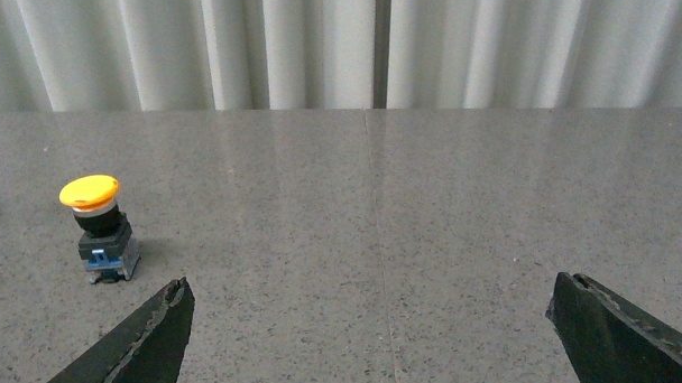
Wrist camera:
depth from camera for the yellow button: Maybe 30.9 cm.
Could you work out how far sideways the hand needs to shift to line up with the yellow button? Best guess: 17.1 cm to the left.
